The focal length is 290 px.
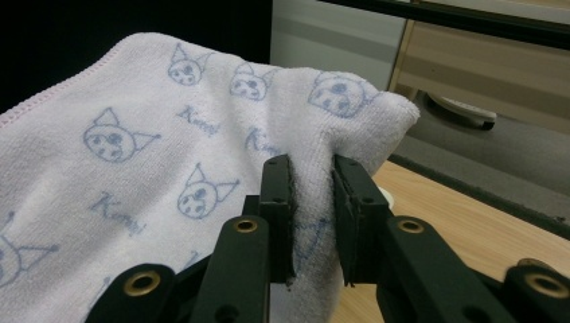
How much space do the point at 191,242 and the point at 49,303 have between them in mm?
49

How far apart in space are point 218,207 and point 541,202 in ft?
5.36

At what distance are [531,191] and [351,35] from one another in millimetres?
1073

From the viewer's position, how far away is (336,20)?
1.30 metres

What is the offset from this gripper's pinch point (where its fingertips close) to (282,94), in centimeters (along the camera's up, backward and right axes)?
(3.4, -1.0, -0.9)

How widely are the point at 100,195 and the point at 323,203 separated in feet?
0.26

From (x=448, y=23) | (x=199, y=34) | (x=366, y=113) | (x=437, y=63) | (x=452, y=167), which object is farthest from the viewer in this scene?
(x=452, y=167)

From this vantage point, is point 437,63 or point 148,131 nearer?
point 148,131

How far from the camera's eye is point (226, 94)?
0.14 metres

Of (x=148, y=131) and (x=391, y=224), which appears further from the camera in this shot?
(x=148, y=131)

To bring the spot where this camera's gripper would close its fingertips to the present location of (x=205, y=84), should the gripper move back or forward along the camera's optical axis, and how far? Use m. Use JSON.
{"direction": "forward", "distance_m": 0.034}

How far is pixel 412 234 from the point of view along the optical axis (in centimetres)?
6.5

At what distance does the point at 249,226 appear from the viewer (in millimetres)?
70

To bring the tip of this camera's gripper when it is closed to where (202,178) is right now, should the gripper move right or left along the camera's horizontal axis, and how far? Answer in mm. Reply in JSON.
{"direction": "left", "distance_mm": 40}

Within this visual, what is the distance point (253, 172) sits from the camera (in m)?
0.10

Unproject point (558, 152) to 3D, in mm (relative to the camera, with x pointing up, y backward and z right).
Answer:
(44, -1535, 1450)

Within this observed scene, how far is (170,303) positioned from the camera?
0.178 feet

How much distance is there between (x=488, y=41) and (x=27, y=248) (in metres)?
1.39

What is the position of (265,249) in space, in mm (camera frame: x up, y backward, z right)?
(-18, -61, -4)

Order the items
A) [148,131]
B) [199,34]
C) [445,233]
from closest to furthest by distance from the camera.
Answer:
1. [148,131]
2. [445,233]
3. [199,34]

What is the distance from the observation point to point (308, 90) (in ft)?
0.37

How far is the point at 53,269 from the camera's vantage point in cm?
9.5

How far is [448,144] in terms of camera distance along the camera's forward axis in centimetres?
155.2

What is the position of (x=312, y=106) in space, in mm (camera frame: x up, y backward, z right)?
(19, -105, 10)

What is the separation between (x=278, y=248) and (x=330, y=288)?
0.02m

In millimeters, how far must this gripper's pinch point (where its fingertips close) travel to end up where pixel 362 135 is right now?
27
